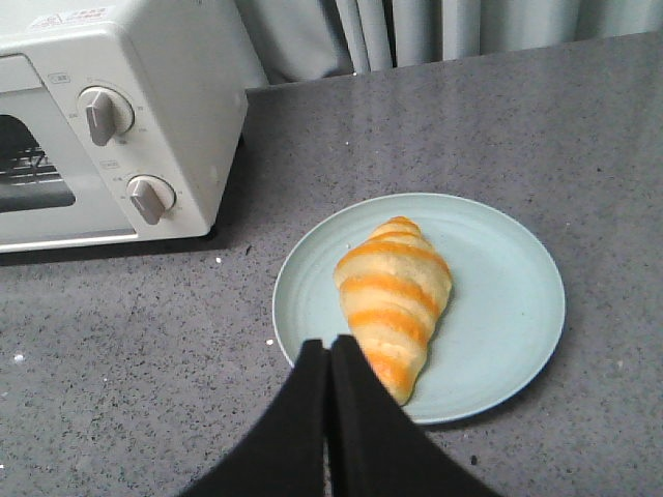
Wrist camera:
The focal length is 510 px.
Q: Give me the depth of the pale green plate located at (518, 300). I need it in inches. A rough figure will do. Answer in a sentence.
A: The depth of the pale green plate located at (518, 300) is 14 in.
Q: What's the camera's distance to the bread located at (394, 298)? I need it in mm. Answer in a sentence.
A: The estimated depth of the bread located at (394, 298) from the camera is 329 mm.
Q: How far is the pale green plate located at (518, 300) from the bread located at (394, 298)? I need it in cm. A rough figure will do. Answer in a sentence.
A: The segment joining the pale green plate located at (518, 300) and the bread located at (394, 298) has a length of 10 cm.
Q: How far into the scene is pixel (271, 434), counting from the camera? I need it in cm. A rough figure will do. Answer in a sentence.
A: Seen from the camera, pixel (271, 434) lies at a depth of 8 cm.
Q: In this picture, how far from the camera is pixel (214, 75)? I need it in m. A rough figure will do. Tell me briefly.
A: Measured from the camera, pixel (214, 75) is 0.46 m away.
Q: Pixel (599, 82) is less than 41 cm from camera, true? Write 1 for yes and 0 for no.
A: 0
